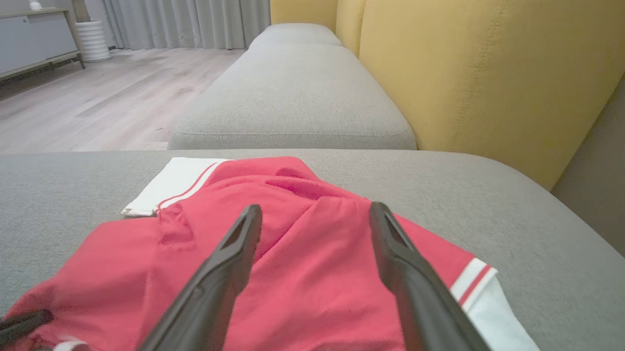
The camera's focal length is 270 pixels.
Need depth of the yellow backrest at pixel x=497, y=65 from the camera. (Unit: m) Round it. 0.46 meters
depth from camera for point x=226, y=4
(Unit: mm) 3150 millimeters
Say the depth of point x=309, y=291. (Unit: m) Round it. 0.16 meters
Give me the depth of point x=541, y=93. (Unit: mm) 474 millimeters
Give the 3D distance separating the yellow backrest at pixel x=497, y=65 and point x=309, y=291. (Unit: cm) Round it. 51 centimeters
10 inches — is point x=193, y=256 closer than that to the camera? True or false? true
